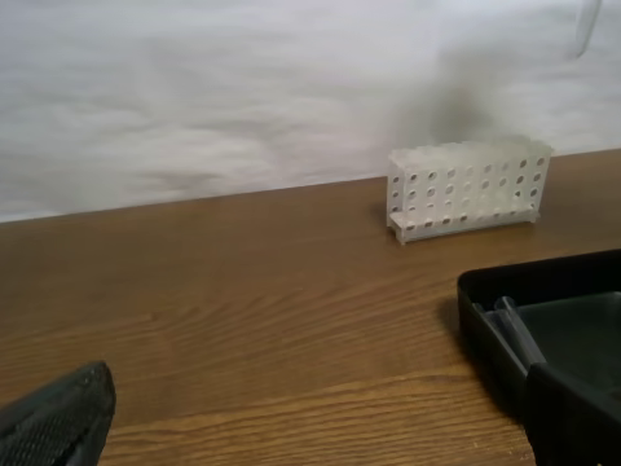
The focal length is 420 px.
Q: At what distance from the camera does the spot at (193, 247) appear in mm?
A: 505
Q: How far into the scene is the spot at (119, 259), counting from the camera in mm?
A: 491
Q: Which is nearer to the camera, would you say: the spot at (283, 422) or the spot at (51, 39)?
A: spot at (283, 422)
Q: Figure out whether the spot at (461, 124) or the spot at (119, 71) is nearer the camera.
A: spot at (119, 71)
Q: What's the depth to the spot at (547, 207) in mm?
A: 537
